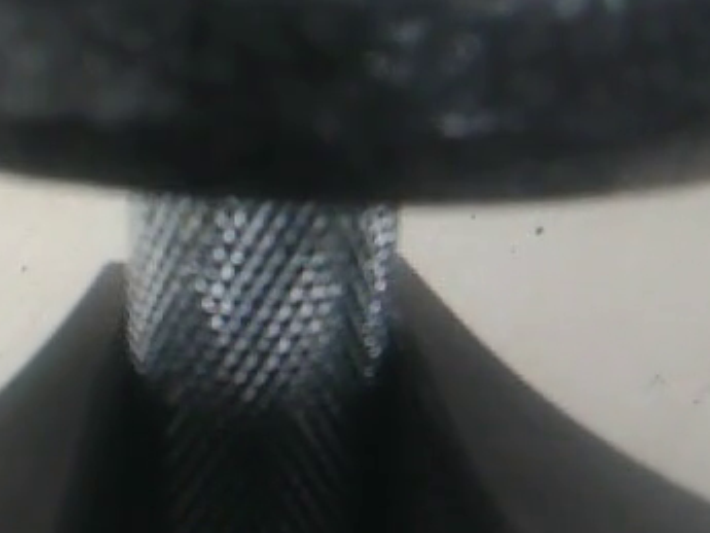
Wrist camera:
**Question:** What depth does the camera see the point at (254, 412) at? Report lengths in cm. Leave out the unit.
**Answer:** 9.5

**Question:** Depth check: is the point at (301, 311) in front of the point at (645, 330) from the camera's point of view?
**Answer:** yes

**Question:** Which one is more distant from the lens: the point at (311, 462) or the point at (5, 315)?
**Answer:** point at (5, 315)

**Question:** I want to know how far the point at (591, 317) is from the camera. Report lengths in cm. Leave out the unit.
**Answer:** 21.4

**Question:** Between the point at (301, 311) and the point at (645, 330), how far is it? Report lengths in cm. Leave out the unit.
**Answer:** 13.3

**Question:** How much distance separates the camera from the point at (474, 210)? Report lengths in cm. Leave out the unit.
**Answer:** 22.2

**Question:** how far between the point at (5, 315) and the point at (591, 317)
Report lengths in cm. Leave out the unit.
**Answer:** 13.4

